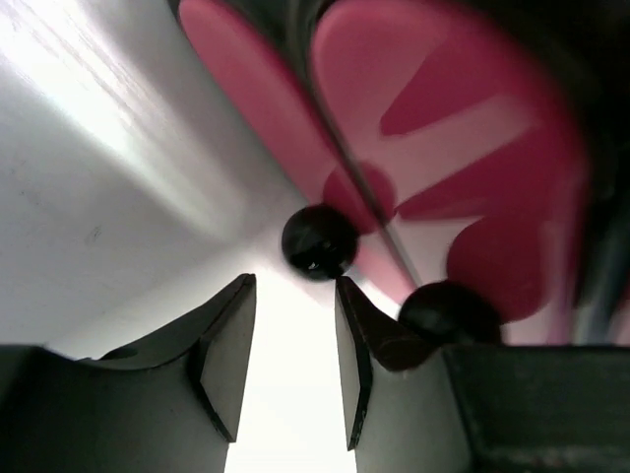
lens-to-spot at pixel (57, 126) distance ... 11.1 cm
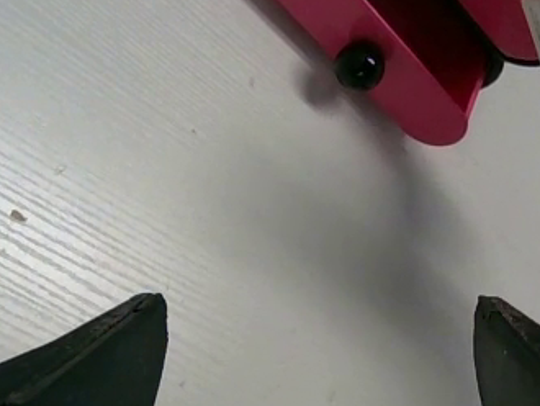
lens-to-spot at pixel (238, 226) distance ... 36.0 cm
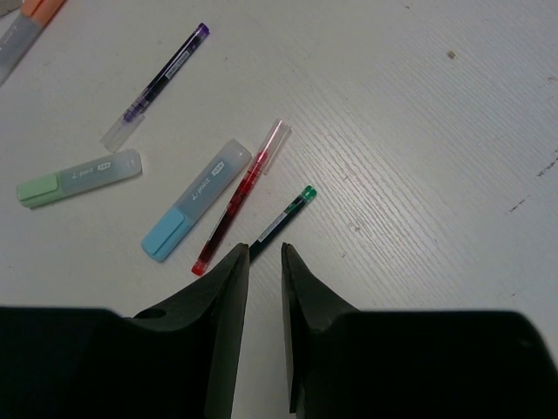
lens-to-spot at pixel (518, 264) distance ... 23.9 cm
